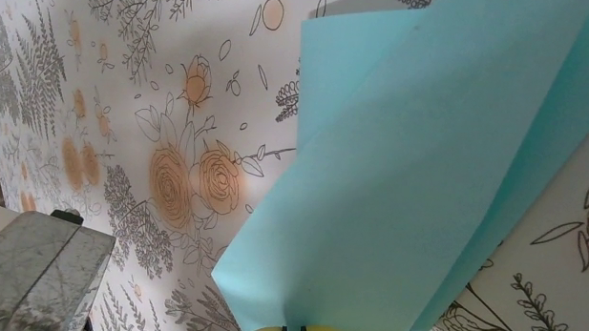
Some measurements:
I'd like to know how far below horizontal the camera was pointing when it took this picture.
46 degrees.
